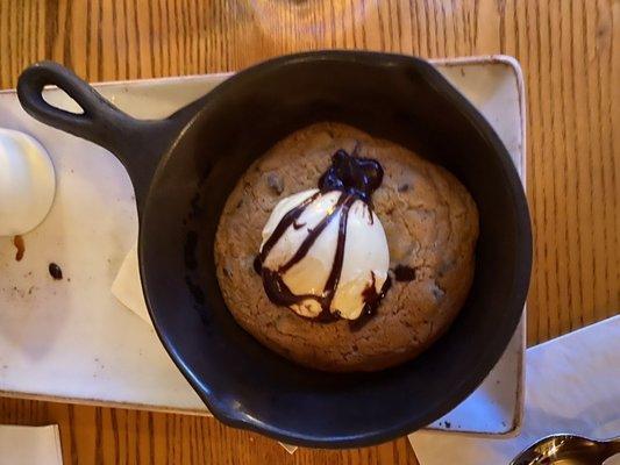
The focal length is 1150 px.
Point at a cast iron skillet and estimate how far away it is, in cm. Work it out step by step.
Position in the image: (202, 187)
Edge pixels: (35, 65), (496, 362)
Size in pixels = sqrt((496 - 35)^2 + (362 - 65)^2) = 548 px
True size: about 22.5 cm
Depth = focal length * true size / size in pixels = 1150 * 22.5 / 548 = 47.2 cm
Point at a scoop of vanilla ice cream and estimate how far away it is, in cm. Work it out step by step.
Position in the image: (323, 254)
Edge pixels: (276, 206), (378, 293)
Size in pixels = sqrt((378 - 276)^2 + (293 - 206)^2) = 134 px
True size: about 5.4 cm
Depth = focal length * true size / size in pixels = 1150 * 5.4 / 134 = 46.3 cm
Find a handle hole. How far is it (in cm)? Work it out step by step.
Position in the image: (62, 100)
Edge pixels: (43, 90), (84, 113)
Size in pixels = sqrt((84 - 43)^2 + (113 - 90)^2) = 47 px
True size: about 2.2 cm
Depth = focal length * true size / size in pixels = 1150 * 2.2 / 47 = 53.8 cm
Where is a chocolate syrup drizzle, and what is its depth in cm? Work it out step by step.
Position in the image: (351, 191)
Edge pixels: (300, 302), (356, 147)
Size in pixels = sqrt((356 - 300)^2 + (302 - 147)^2) = 165 px
True size: about 7.0 cm
Depth = focal length * true size / size in pixels = 1150 * 7.0 / 165 = 48.8 cm
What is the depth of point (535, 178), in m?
0.523
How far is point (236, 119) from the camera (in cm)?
48.5
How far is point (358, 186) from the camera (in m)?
0.489
